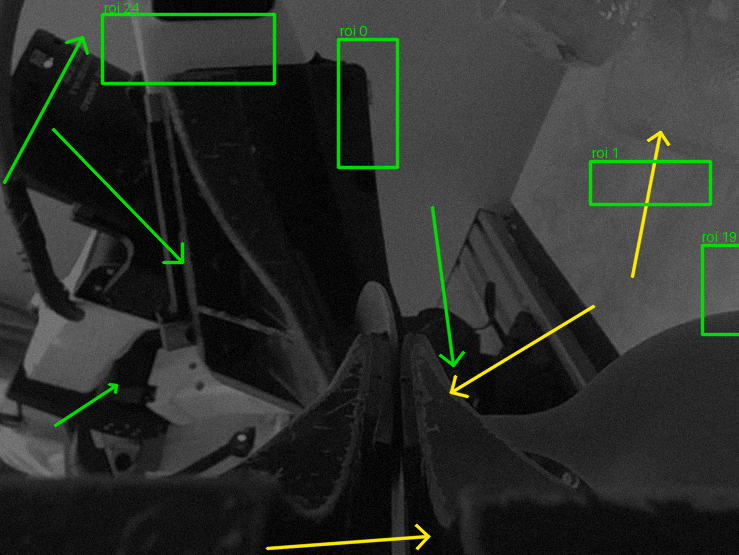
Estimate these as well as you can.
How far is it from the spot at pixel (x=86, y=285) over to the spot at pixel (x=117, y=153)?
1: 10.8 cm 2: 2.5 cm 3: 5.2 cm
1: 10.8 cm

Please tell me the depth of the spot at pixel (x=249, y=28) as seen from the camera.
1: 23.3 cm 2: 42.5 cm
1: 23.3 cm

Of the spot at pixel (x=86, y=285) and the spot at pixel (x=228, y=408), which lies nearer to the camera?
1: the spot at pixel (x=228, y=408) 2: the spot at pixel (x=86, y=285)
2: the spot at pixel (x=86, y=285)

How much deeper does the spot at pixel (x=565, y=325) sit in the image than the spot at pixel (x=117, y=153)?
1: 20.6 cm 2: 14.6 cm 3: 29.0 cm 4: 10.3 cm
3: 29.0 cm

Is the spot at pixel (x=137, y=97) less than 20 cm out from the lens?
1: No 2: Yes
1: No

